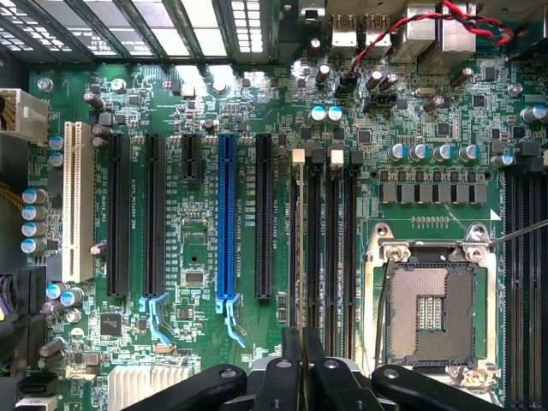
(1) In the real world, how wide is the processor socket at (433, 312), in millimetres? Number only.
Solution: 49
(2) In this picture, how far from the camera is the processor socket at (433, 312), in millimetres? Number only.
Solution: 192
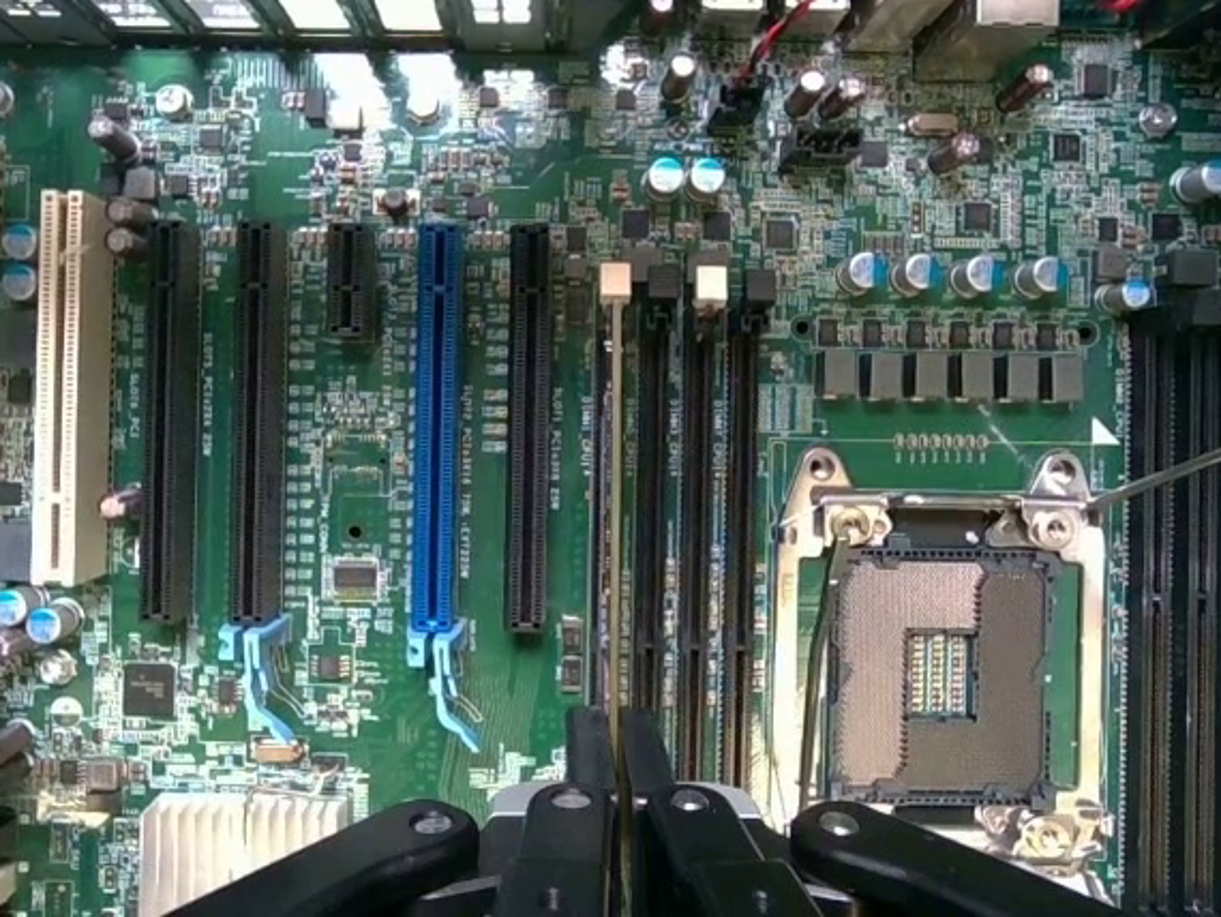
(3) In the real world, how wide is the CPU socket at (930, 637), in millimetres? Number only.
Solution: 50
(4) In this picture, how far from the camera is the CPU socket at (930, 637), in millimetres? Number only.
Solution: 193
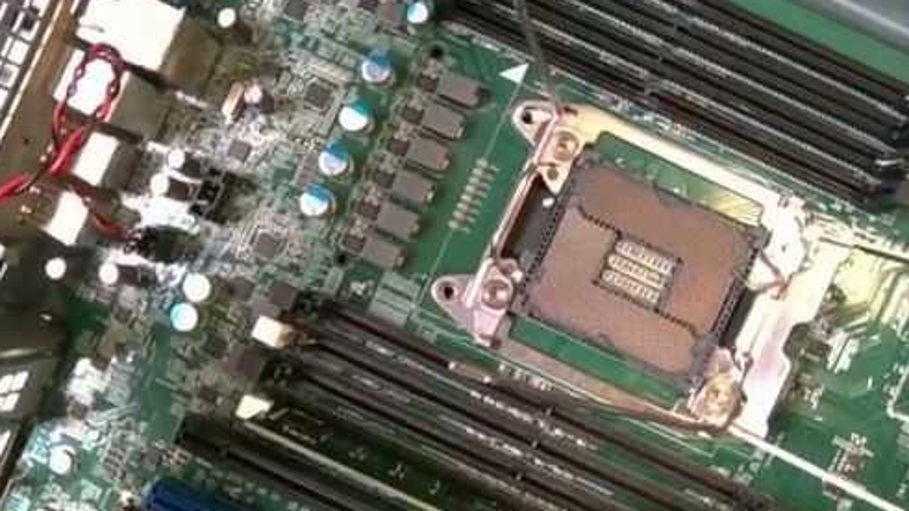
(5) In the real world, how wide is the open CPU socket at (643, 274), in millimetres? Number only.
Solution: 86
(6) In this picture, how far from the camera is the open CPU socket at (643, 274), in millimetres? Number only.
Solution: 212
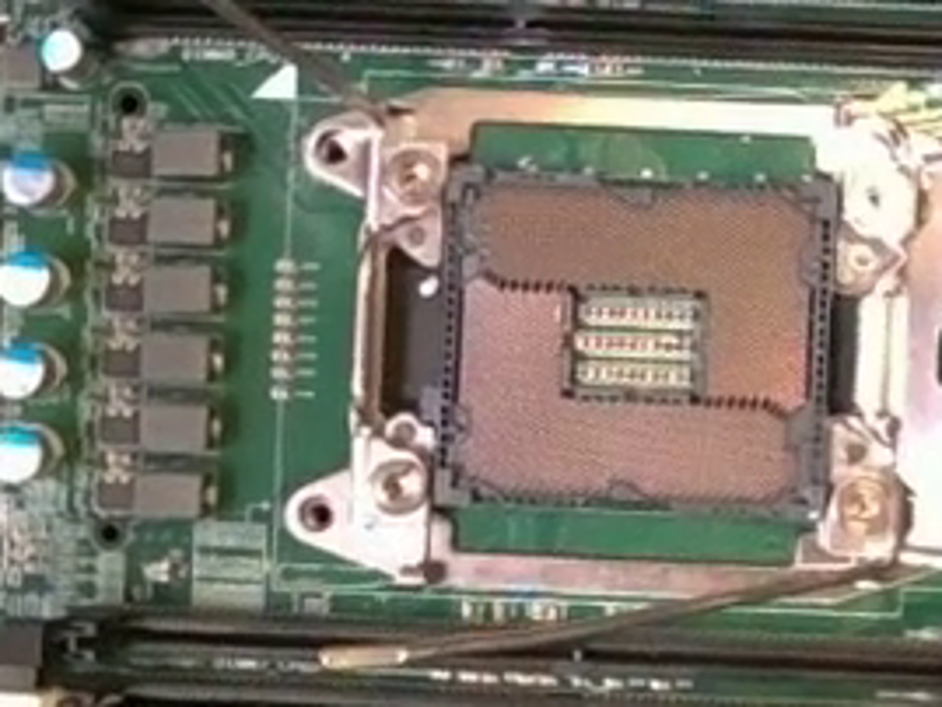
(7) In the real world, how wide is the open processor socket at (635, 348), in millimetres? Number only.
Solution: 86
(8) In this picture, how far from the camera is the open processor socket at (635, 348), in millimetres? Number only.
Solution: 212
